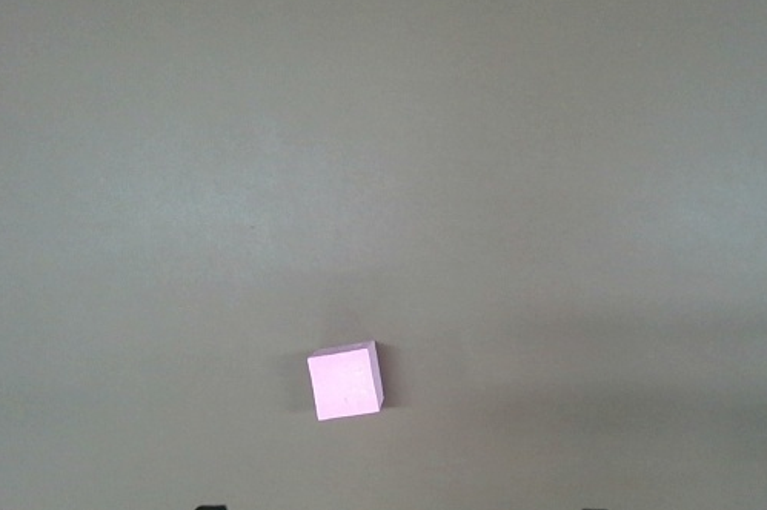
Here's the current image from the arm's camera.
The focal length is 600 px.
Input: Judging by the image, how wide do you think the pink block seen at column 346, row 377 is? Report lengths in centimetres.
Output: 6.3 centimetres
